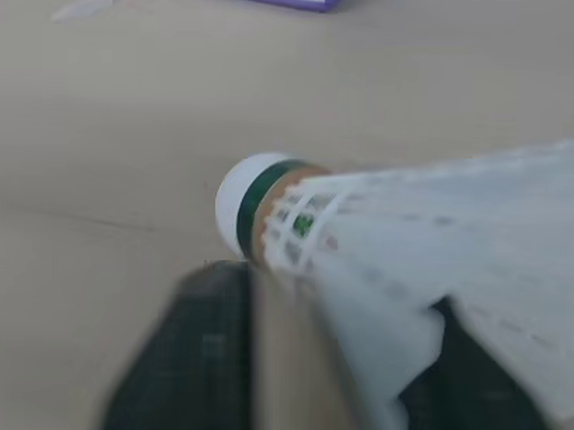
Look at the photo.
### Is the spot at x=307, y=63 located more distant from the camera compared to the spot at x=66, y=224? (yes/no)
Yes.

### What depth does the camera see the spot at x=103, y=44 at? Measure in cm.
19.7

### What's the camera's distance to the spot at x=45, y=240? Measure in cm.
13.2

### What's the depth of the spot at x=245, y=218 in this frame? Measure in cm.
11.4

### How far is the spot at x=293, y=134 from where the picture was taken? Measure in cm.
15.3

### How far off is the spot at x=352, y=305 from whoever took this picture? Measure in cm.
8.2

